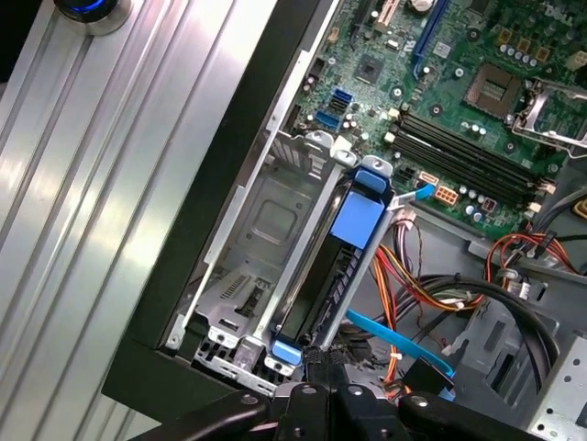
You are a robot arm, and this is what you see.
<question>Between the surface at (x=559, y=306) and the surface at (x=455, y=174), which is further from where the shot was taken?</question>
<answer>the surface at (x=455, y=174)</answer>
<question>dist the surface at (x=69, y=318) to the surface at (x=455, y=174)?</question>
<answer>40.3 centimeters</answer>
<question>I'd like the distance from the camera to the surface at (x=511, y=245).</question>
<answer>32.9 centimeters</answer>
<question>Is the surface at (x=402, y=246) nearer to the camera than the surface at (x=69, y=318), or the other way round?</question>
<answer>the surface at (x=402, y=246)</answer>
<question>Please report the distance between the lens and the surface at (x=496, y=177).</question>
<answer>32.6 centimeters</answer>
<question>Tell me the distance from the camera to the surface at (x=49, y=90).</question>
<answer>35.7 centimeters</answer>
